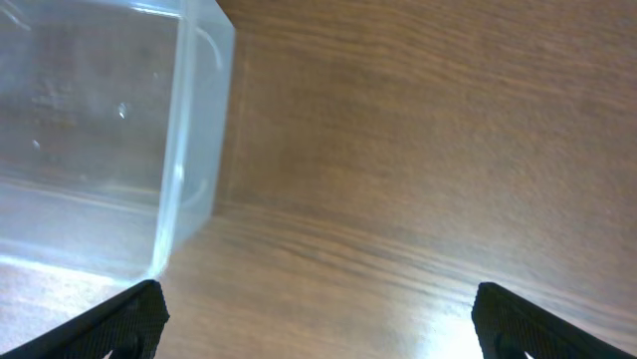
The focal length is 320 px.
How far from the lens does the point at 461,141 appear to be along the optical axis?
0.254 metres

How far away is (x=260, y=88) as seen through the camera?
26.1 cm

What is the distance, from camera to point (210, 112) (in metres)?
0.265

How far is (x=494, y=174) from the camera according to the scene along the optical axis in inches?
10.04

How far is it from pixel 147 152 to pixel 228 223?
0.302ft

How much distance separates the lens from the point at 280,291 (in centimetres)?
28.1

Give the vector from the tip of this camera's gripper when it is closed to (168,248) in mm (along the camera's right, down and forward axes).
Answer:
(-83, 5, 87)

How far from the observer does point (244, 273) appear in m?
0.281

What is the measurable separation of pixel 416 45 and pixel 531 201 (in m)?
0.154

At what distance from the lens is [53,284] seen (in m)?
0.298

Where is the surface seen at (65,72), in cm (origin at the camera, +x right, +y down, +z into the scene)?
(-21.2, -9.0, 27.1)

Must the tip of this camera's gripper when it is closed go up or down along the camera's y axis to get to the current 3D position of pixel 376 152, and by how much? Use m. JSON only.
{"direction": "up", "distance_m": 0.056}

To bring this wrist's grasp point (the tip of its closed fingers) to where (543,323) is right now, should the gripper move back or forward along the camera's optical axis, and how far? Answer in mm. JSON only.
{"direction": "back", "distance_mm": 27}

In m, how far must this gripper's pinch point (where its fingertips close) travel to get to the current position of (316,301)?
0.198

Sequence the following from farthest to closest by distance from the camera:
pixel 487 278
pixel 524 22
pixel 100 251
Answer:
pixel 100 251, pixel 487 278, pixel 524 22

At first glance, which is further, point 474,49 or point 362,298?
point 362,298

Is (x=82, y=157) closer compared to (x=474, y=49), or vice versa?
(x=474, y=49)

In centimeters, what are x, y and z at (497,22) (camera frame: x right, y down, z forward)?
(13.7, -11.7, 24.1)

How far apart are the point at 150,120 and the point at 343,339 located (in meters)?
0.251

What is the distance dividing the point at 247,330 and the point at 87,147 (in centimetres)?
21.4

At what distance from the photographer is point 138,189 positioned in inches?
11.00

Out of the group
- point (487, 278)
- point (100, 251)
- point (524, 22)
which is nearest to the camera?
point (524, 22)

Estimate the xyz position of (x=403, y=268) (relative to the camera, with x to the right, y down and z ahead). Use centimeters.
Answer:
(7.4, 7.6, 27.0)

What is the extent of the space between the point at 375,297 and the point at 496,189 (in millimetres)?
132

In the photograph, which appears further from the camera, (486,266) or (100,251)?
(100,251)

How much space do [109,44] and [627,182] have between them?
0.429 meters

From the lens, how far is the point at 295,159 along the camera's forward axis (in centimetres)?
26.6
